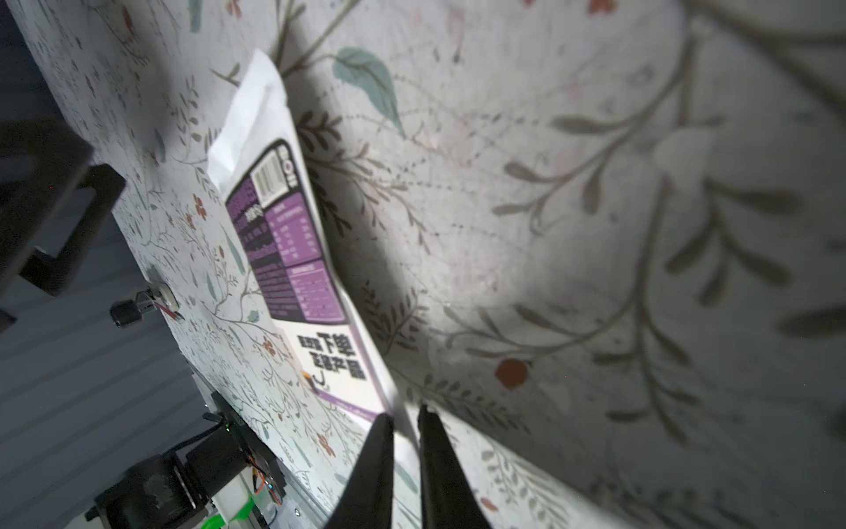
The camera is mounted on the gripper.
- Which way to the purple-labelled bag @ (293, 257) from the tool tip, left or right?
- Confirmed: left.
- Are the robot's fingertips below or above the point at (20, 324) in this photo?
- The robot's fingertips appear below the point at (20, 324) in the photo.
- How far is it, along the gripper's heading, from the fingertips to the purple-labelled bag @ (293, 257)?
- About 3.6 centimetres, forward only.
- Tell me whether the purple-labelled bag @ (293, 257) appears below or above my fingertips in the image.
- The purple-labelled bag @ (293, 257) appears above the fingertips in the image.
